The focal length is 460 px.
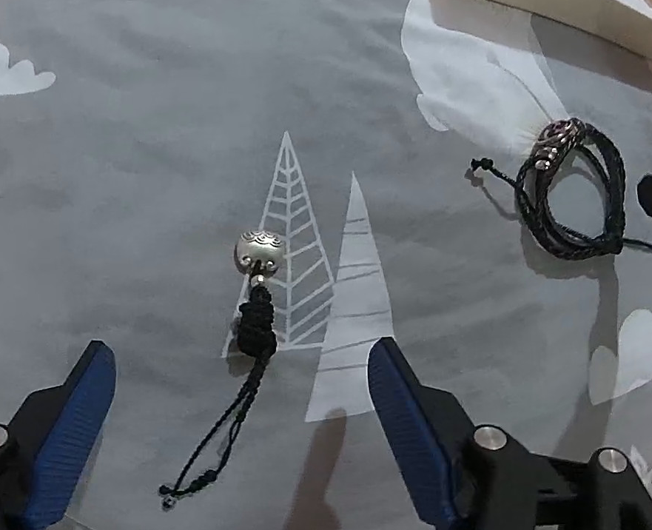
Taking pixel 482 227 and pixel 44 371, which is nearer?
pixel 44 371

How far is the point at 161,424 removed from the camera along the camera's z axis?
0.129 m

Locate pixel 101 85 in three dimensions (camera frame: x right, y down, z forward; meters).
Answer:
(-0.085, -0.069, 0.151)

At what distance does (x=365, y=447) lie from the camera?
0.142m

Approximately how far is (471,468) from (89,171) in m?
0.146

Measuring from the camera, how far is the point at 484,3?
210 mm

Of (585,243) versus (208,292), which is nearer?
(208,292)

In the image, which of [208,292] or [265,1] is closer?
[208,292]

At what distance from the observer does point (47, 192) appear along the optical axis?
137 mm

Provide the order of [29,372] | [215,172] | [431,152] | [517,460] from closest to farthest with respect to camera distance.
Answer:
[517,460], [29,372], [215,172], [431,152]

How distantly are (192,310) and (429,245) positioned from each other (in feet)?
0.283

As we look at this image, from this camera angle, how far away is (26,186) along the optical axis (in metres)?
0.135

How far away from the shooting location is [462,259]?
167 millimetres

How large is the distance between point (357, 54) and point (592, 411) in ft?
0.597

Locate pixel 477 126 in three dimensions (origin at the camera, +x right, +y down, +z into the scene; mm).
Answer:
(67, -57, 184)

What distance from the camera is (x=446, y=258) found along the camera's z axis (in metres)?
0.165

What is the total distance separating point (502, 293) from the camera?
0.548 ft

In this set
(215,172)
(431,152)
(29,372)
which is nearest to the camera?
(29,372)

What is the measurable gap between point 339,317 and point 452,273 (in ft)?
0.152

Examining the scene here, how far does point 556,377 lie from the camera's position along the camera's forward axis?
0.538ft

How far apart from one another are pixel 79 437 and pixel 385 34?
192mm

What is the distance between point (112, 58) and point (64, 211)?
0.068m

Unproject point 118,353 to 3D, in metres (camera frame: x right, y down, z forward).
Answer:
(-0.064, 0.029, 0.131)
